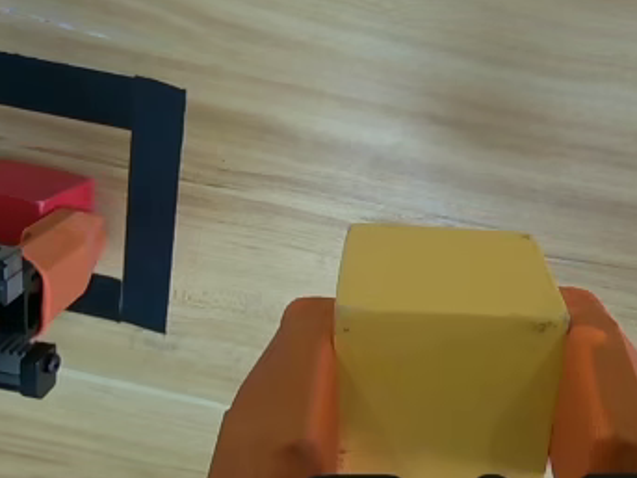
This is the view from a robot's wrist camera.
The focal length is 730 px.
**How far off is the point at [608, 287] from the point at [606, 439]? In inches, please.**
That's roughly 7.3 inches.

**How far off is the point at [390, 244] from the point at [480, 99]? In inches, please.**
That's roughly 5.2 inches.

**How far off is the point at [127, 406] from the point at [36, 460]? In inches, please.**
That's roughly 2.3 inches.

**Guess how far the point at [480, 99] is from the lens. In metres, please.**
It's about 0.256 metres away.

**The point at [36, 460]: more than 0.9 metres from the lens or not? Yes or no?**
No.

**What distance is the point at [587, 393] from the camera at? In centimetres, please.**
Maybe 10.7 centimetres.

